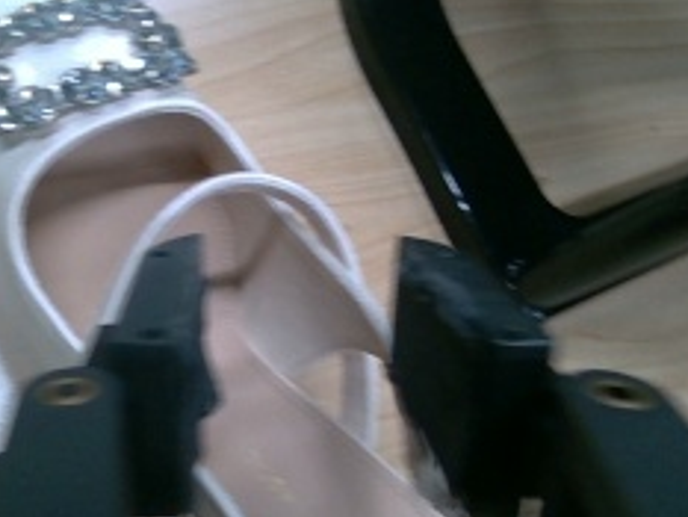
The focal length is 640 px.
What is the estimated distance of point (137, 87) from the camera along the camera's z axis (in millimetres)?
158

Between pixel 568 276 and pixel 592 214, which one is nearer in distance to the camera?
pixel 568 276

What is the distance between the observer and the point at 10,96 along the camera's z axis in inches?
5.73

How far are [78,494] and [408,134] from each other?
205 mm

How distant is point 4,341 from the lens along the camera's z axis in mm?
159

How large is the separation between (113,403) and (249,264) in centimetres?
11.4

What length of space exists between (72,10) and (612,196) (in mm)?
219

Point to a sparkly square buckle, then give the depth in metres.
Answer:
(72, 60), 0.154 metres

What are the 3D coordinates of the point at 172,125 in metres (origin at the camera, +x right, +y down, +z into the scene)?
(-0.046, -0.036, 0.168)

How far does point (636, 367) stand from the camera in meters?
0.254

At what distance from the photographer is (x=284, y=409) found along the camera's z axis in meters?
0.177

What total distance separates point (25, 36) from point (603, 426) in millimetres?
152

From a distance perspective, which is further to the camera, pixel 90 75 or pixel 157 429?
pixel 90 75

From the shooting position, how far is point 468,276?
100 mm

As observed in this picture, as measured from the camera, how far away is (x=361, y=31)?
25.0 cm

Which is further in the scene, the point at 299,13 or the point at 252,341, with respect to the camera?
the point at 299,13

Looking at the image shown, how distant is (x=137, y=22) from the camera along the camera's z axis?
0.539ft

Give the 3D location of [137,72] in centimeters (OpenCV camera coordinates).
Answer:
(-5.3, -4.8, 15.9)
